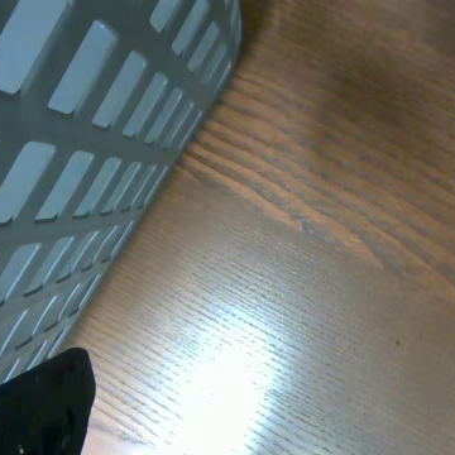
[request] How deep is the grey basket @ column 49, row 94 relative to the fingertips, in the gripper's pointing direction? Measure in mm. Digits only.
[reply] 49
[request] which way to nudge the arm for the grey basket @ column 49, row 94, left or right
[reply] left
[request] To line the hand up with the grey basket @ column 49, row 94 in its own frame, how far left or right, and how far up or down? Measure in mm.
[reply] left: 66 / up: 56
